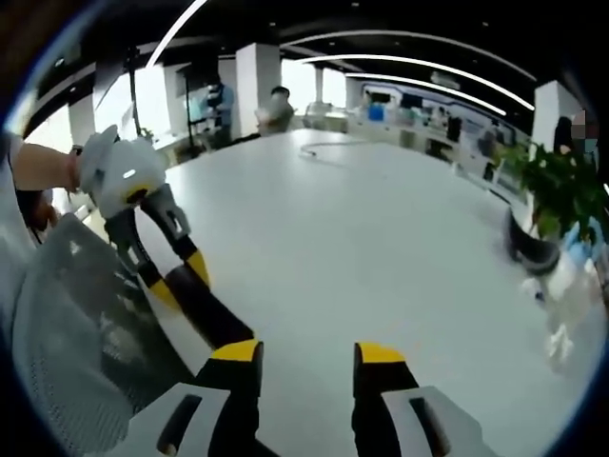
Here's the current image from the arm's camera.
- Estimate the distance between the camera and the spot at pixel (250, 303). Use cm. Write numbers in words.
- twenty-two centimetres
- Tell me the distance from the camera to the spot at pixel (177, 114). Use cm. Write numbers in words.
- two hundred seven centimetres
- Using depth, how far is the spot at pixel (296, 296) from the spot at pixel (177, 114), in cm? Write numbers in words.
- three hundred thirty-three centimetres
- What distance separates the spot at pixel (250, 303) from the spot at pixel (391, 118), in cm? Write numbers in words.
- three hundred sixteen centimetres
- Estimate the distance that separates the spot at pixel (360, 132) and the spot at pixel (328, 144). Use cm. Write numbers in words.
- one hundred eighty-eight centimetres
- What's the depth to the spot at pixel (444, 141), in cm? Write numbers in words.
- one hundred ninety-one centimetres
